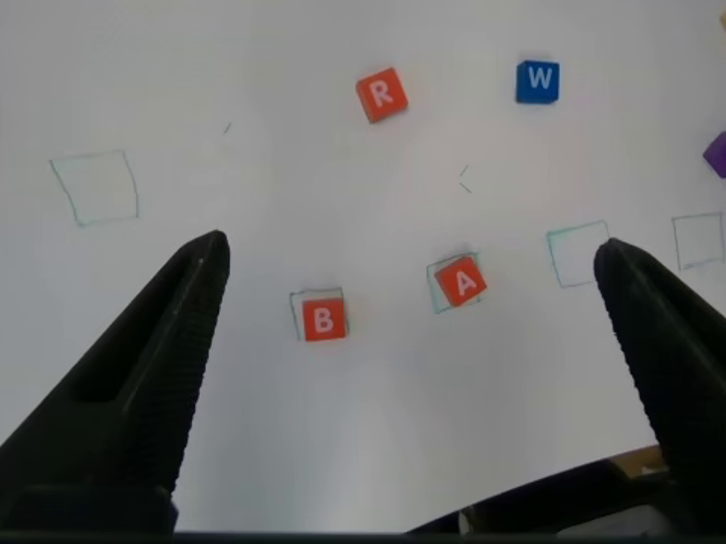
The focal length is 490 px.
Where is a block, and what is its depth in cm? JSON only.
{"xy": [381, 92], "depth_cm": 36.2}
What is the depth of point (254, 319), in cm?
37.1
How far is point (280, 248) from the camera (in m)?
0.372
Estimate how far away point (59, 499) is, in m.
0.062
